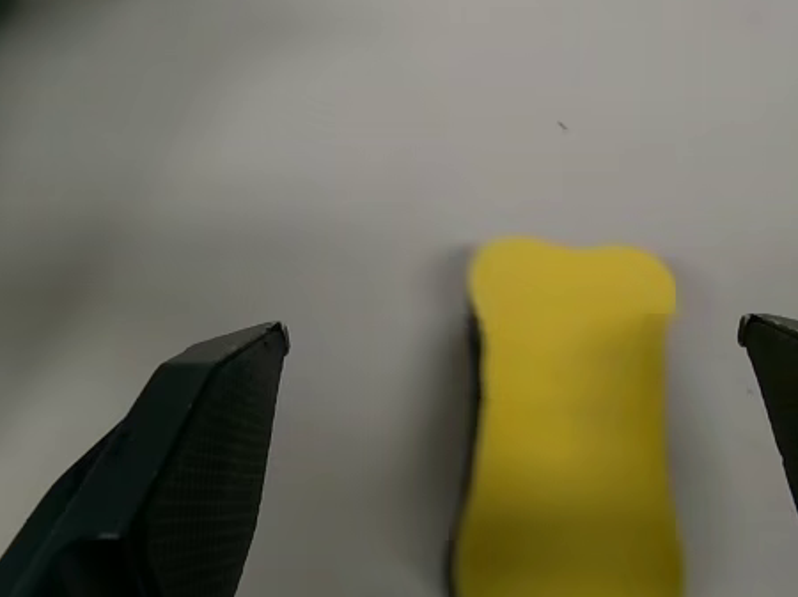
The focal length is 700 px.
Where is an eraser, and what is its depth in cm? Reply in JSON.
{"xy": [570, 436], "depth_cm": 11.9}
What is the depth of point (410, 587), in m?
0.12
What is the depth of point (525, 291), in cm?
13.3
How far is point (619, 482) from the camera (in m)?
0.12
